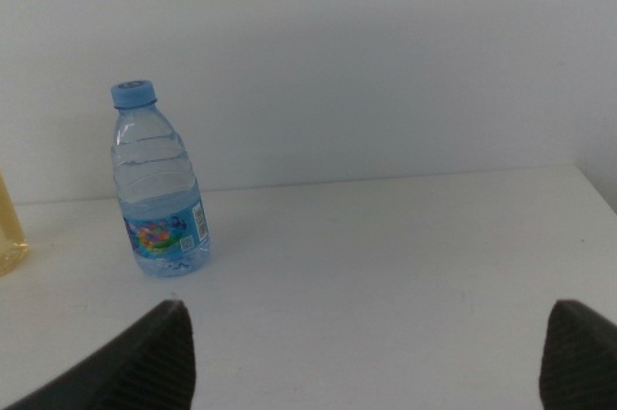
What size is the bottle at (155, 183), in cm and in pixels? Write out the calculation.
Physical size ≈ 16.7 cm
Endpoints: (130, 82), (178, 273)
Size in the image = √((178 − 130)² + (273 − 82)²) = 197 px
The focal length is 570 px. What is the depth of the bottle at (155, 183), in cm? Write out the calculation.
Depth = focal length × physical size / size in the image = 570 × 16.7 / 197 = 48.3 cm
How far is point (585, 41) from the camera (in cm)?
58.4
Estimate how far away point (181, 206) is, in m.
0.49
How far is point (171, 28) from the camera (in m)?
0.59
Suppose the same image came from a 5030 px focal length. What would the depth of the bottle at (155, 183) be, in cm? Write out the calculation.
Depth = focal length × physical size / size in the image = 5030 × 16.7 / 197 = 426.4 cm
